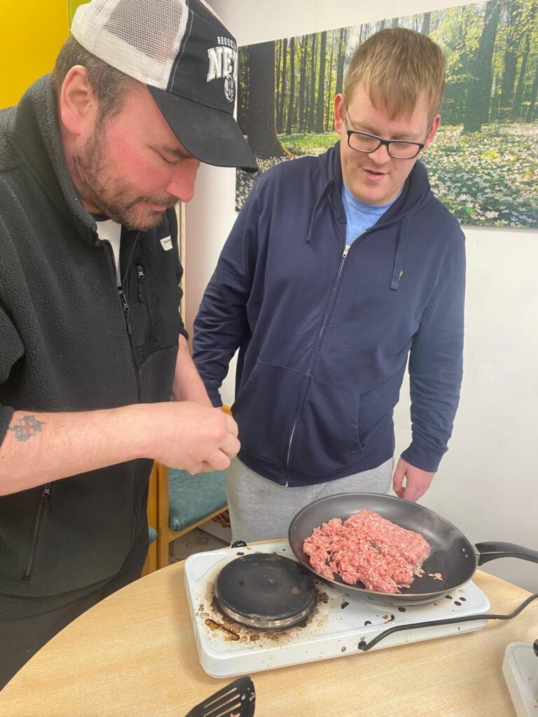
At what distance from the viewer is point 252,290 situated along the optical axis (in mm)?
1418

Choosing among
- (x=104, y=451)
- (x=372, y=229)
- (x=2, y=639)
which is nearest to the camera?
(x=104, y=451)

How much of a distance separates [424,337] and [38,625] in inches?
44.9

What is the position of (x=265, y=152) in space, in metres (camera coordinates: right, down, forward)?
(-0.02, -0.96, 2.39)

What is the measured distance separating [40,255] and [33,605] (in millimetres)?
654

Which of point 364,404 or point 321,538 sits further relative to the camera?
point 364,404

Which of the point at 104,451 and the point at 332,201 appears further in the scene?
the point at 332,201

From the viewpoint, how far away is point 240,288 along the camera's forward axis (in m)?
1.45

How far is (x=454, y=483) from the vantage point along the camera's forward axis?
2068mm

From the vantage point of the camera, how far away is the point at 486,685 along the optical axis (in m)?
0.83

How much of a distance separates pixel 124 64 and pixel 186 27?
12 cm

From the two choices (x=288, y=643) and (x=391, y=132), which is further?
(x=391, y=132)

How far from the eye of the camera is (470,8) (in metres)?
1.71

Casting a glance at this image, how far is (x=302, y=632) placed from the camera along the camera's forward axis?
84 centimetres

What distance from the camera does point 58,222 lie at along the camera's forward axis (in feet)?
2.84

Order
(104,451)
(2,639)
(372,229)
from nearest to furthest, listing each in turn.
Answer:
(104,451), (2,639), (372,229)

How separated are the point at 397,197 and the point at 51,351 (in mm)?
939

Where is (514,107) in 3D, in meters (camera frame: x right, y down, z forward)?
(0.80, -0.82, 1.68)

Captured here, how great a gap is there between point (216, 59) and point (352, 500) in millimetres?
909

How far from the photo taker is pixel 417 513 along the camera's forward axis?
1.13 meters

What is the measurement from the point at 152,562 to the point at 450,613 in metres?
1.48

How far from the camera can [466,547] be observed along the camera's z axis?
1.03 m

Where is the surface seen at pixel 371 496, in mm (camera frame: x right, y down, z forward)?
(233, 314, 1168)
